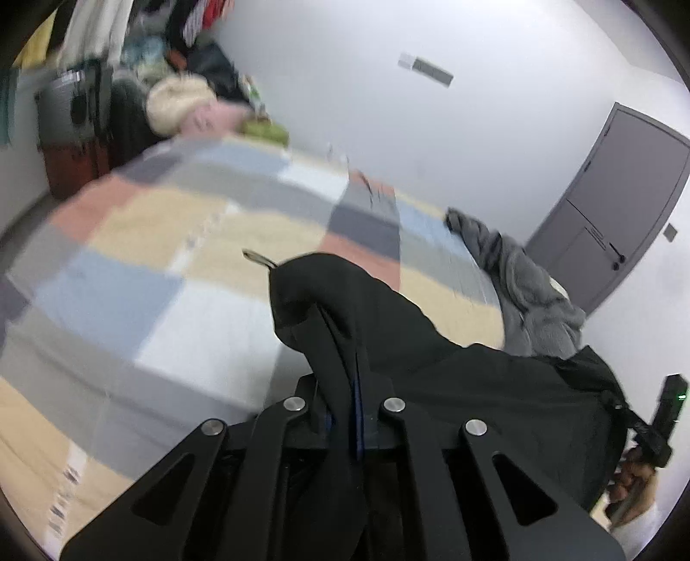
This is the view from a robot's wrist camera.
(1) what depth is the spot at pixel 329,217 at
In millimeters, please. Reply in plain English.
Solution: The z-distance from the camera to the spot at pixel 329,217 is 605 mm.
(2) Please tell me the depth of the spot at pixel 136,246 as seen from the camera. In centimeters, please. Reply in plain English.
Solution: The spot at pixel 136,246 sits 35.4 cm from the camera.
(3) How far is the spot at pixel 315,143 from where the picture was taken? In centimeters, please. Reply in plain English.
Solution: The distance between the lens and the spot at pixel 315,143 is 159.2 cm.
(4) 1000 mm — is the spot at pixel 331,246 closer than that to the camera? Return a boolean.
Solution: true
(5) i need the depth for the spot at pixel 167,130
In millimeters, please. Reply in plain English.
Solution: From the lens, the spot at pixel 167,130 is about 1070 mm away.
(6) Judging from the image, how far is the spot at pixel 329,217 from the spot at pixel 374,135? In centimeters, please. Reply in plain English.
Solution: As the crow flies, the spot at pixel 329,217 to the spot at pixel 374,135 is 124.3 cm.
